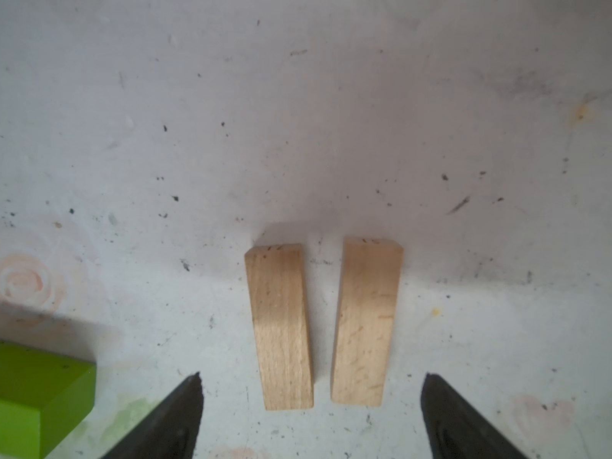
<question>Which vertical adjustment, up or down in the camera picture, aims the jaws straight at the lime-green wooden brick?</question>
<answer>Shift down, then it points at the lime-green wooden brick.</answer>
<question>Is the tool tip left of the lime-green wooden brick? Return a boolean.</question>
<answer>False</answer>
